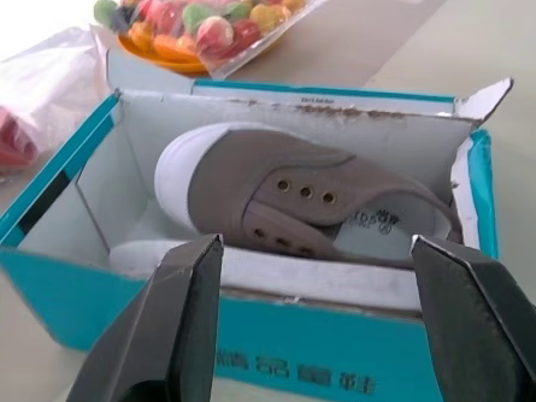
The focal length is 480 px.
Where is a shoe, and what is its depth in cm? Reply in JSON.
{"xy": [268, 188], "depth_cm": 25.2}
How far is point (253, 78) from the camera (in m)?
0.474
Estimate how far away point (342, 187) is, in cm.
24.8
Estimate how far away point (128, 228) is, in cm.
31.8
